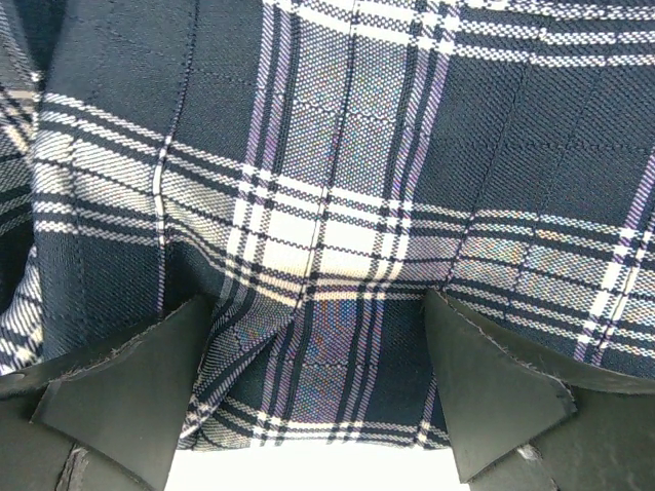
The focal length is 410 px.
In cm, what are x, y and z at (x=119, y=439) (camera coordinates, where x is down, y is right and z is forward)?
(4.2, -4.5, 8.7)

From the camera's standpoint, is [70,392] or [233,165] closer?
[70,392]

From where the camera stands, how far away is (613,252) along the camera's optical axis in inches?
4.70

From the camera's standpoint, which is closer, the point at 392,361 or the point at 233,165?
the point at 233,165

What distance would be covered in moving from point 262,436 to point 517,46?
0.14 m

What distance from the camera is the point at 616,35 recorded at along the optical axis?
0.11 meters

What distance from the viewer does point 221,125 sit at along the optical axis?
0.11m

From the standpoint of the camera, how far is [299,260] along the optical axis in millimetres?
119

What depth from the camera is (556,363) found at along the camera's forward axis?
0.266ft

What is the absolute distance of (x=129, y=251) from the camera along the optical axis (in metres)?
0.12

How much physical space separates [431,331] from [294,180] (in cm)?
6.7

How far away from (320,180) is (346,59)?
3.3 cm

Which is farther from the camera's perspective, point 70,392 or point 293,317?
point 293,317

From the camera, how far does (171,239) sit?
0.12m

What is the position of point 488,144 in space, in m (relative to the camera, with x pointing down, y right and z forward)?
(-0.029, 0.046, 0.115)

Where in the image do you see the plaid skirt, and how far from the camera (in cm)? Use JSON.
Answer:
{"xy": [337, 153], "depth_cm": 11.3}

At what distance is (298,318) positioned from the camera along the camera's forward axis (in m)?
0.13
